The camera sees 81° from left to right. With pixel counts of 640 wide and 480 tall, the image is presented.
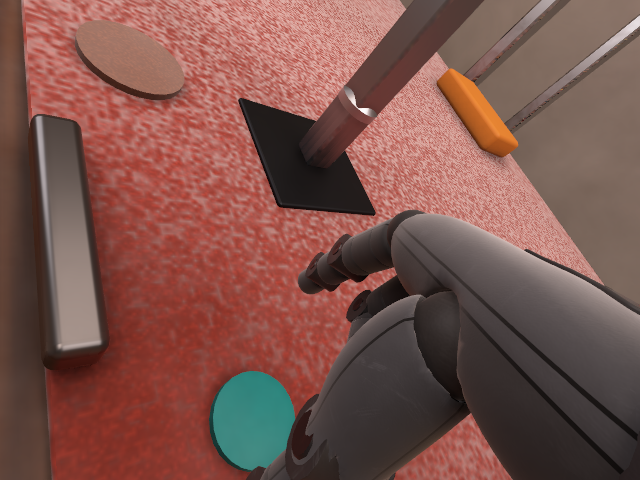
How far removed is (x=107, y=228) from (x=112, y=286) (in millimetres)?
37

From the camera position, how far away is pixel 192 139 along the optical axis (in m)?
0.30

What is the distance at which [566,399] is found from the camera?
54 mm

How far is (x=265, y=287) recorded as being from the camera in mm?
264

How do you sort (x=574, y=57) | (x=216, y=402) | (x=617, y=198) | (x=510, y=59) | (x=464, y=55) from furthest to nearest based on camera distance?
(x=464, y=55), (x=510, y=59), (x=574, y=57), (x=617, y=198), (x=216, y=402)

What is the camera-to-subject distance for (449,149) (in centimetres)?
69.7

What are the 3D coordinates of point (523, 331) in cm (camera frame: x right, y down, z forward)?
(3.5, 1.6, 6.4)

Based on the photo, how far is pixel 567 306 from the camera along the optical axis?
65mm

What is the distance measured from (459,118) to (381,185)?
0.53 metres

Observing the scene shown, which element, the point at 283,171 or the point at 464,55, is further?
the point at 464,55

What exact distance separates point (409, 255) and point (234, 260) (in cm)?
17.3

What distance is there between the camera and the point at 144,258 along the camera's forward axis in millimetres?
222

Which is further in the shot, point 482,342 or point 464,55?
point 464,55

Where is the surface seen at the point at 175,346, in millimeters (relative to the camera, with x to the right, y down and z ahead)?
(-79, 58, 205)

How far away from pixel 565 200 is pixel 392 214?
6.520 feet

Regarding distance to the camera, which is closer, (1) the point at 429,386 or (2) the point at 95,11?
(1) the point at 429,386

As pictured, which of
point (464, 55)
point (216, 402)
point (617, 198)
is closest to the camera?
point (216, 402)

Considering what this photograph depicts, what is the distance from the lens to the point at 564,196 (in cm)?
199.8

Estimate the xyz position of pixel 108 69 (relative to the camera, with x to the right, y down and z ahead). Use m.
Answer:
(-0.156, -0.126, 0.278)

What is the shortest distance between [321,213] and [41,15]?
25.9 cm

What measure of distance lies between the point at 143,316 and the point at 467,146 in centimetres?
74.2

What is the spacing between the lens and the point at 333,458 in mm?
93

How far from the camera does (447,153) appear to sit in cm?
67.6
